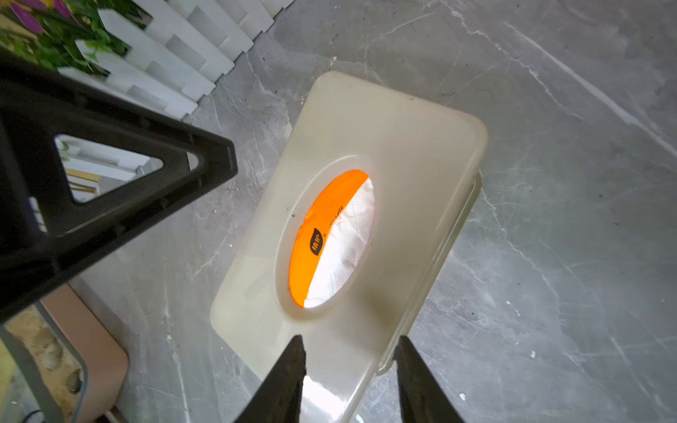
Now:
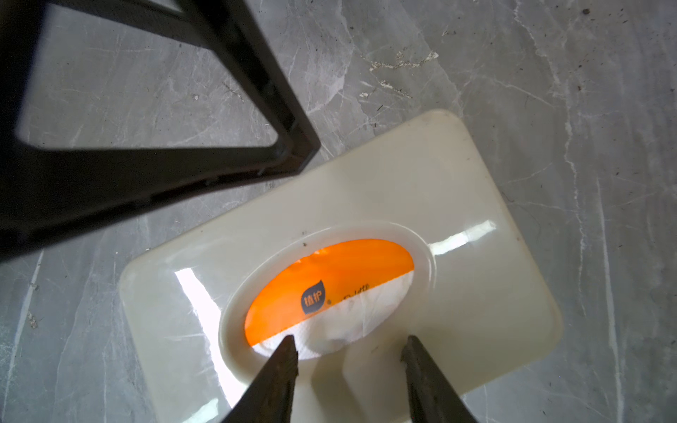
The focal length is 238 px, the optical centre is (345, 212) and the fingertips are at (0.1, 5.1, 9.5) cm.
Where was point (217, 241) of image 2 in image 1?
[250, 251]
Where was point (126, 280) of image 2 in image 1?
[223, 317]
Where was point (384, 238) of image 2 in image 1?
[338, 175]
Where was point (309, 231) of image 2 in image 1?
[291, 205]
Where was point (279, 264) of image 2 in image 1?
[289, 240]
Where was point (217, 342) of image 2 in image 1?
[284, 318]
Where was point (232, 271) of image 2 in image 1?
[267, 265]
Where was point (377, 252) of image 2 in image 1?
[338, 185]
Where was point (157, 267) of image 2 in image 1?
[233, 291]
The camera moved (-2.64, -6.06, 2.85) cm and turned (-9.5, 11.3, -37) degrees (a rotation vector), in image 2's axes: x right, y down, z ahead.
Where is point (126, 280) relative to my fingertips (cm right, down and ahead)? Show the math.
Same point in image 1: (223, 317)
Lens distortion: small
Without the rotation = (223, 317) rotated by (9.5, -11.3, 37) degrees = (131, 168)
Disparity in y = 168 - 280 = -112 px
Pixels from centre = 168 - 212 = -44 px
Depth = (focal length * move down - pixels from centre * move ahead) / disparity = (238 * (-6.06) - (-44) * 2.85) / (-112) = (-1442.28 - (-125.4)) / (-112) = -1316.88 / (-112) = 11.8 cm
Right of the camera: about -10.9 cm
Down from the camera: about 3.2 cm
Offset = (right, down, depth) - fingertips = (-10.9, 3.2, 11.8) - (0.1, 5.1, 9.5) = (-11.0, -1.9, 2.3) cm
Between the fingers? no
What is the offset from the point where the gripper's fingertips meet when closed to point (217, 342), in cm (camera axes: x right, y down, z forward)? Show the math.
Same point in image 1: (284, 318)
Lens distortion: small
Without the rotation = (284, 318) rotated by (9.5, -11.3, 37) degrees = (194, 209)
Disparity in y = 209 - 342 = -133 px
Pixels from centre = 209 - 212 = -3 px
Depth = (focal length * move down - pixels from centre * move ahead) / disparity = (238 * (-6.06) - (-3) * 2.85) / (-133) = (-1442.28 - (-8.55)) / (-133) = -1433.73 / (-133) = 10.8 cm
Right of the camera: about -5.8 cm
Down from the camera: about 5.5 cm
Offset = (right, down, depth) - fingertips = (-5.8, 5.5, 10.8) - (0.1, 5.1, 9.5) = (-5.9, 0.4, 1.3) cm
Between the fingers? no
